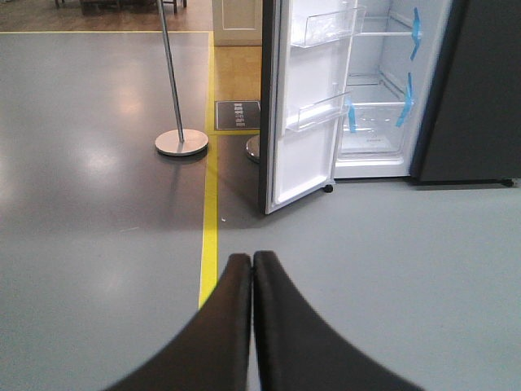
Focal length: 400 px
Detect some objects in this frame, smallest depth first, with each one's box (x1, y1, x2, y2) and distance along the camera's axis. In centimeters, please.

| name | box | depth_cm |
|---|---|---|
| black refrigerator | [259, 0, 521, 214] | 161.2 |
| open white refrigerator | [259, 0, 453, 213] | 170.9 |
| metal stand round base | [155, 129, 208, 156] | 205.9 |

